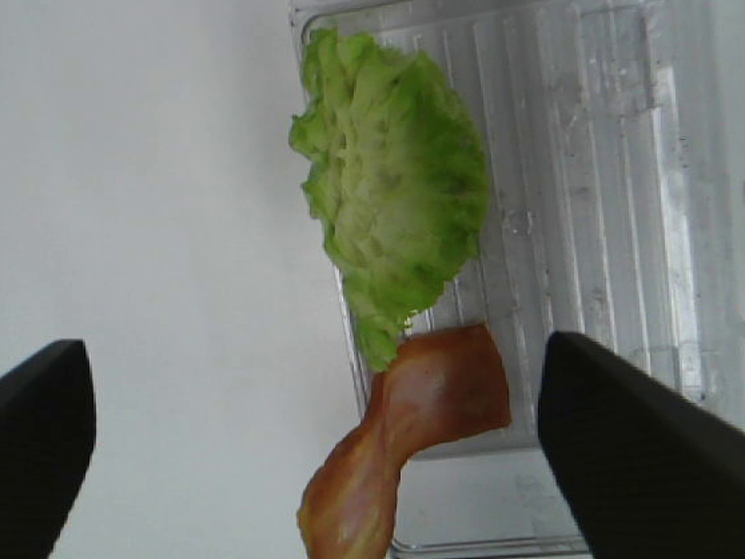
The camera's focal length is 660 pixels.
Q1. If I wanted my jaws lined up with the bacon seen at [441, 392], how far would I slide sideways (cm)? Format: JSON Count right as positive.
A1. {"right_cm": 5.1}

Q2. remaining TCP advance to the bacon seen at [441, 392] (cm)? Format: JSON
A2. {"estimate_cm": 11.3}

